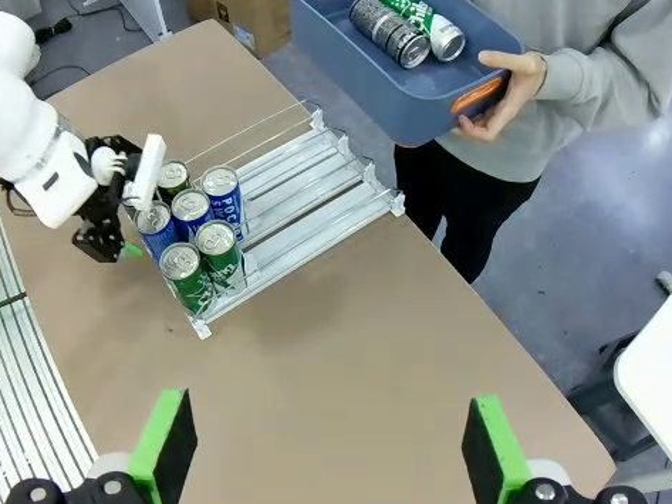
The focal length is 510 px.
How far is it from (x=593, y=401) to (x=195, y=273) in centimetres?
135.1

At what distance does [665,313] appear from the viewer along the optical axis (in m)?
0.756

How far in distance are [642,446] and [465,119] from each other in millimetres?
1381

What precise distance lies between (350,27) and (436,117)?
23.0 cm

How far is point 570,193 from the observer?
1.961m

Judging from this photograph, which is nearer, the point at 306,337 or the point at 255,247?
the point at 306,337

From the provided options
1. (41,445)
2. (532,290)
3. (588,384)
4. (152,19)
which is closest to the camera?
(41,445)

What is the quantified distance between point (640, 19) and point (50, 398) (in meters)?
1.081

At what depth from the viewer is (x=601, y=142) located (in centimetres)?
210.4

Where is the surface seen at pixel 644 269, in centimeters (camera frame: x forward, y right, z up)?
(181.0, 124.9, -6.2)

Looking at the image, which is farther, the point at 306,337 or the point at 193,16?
the point at 193,16

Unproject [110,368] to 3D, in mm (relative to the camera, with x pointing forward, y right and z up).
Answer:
(689, -332, -171)

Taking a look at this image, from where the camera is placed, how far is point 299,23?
0.649 m

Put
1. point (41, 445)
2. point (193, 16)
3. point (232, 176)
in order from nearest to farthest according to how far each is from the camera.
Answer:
1. point (232, 176)
2. point (41, 445)
3. point (193, 16)

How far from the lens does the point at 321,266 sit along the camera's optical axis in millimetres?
776

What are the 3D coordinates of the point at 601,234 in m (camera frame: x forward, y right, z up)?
(1.873, 1.072, 0.073)

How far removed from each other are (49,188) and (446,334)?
558 mm

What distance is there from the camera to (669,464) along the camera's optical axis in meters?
1.429

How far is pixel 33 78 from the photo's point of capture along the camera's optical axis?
2.240 m

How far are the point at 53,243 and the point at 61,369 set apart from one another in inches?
9.09

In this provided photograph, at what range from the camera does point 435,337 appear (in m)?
0.728

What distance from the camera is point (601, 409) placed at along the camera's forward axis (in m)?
1.499

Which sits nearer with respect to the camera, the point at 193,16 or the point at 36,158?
the point at 36,158
